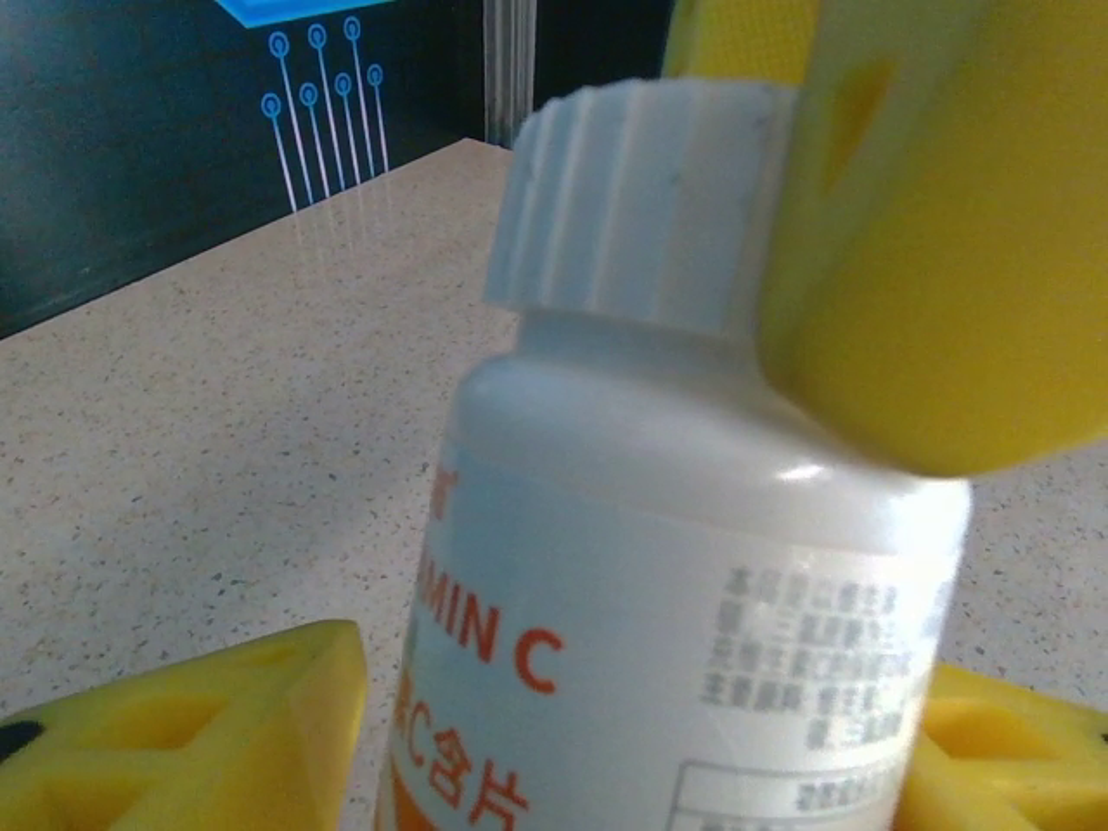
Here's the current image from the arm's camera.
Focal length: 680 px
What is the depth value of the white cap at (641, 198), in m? Maybe 0.042 metres.
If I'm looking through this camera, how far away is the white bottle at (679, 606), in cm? Maybe 4.2 centimetres.
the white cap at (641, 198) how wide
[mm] My estimate is 15 millimetres.
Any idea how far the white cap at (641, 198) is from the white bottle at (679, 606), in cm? Close to 2.6 centimetres.
